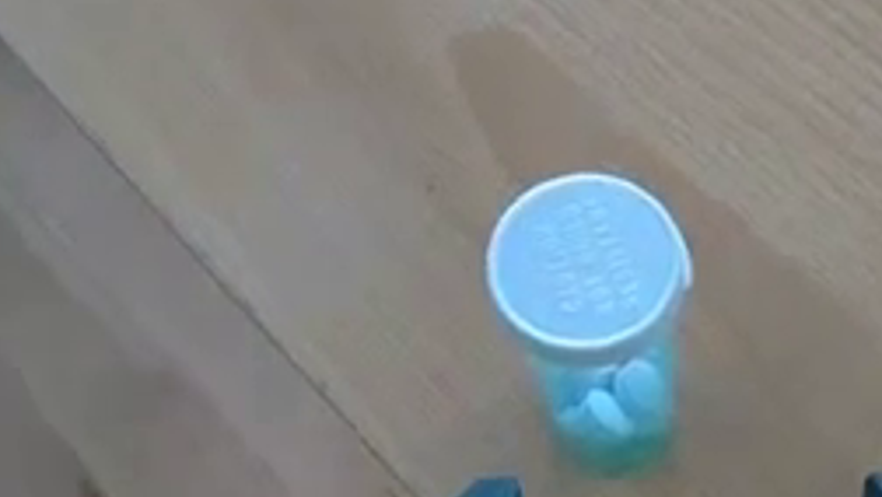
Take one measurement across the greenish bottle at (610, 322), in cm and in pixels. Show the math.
Actual size ≈ 2.3 cm
Edge pixels: (502, 322), (677, 322)
Size in pixels = 677 − 502 = 175 px
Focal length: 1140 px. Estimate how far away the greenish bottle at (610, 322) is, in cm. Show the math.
Depth = focal length × actual size / size in pixels = 1140 × 2.3 / 175 = 15.0 cm
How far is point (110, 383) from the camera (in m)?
0.380
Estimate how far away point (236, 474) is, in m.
0.365
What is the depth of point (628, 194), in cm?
15.7
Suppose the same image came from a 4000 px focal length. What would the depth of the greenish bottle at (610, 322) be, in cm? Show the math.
Depth = focal length × actual size / size in pixels = 4000 × 2.3 / 175 = 52.6 cm
